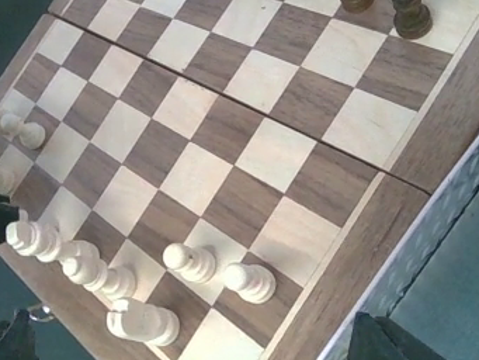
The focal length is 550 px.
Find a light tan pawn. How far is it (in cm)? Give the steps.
Location: (141, 322)
Endpoints: (138, 341), (147, 304)
Size in the image = sqrt((147 - 138)^2 + (341 - 304)^2) = 38 px
True size: about 1.5 cm
Distance from the camera = focal length * true size / size in the image = 550 * 1.5 / 38 = 21.7 cm
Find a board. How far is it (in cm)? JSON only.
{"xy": [402, 104], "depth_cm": 23.4}
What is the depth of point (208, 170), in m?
0.271
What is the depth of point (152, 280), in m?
0.264
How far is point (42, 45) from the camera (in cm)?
37.6
